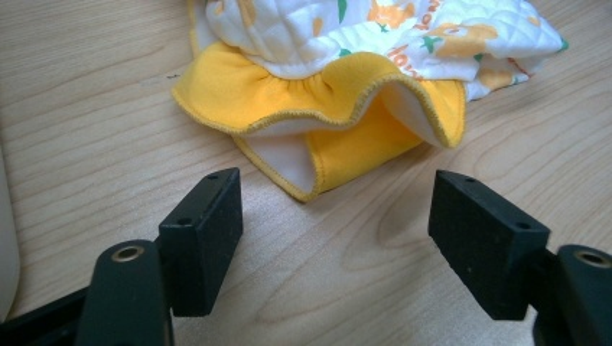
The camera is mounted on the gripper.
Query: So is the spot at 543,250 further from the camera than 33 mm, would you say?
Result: yes
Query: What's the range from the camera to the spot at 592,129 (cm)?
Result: 14.4 cm
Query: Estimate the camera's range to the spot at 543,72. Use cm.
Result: 16.2 cm
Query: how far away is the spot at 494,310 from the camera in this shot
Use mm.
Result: 68 mm
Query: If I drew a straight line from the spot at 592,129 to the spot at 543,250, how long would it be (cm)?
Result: 12.4 cm
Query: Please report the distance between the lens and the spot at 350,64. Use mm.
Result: 98 mm
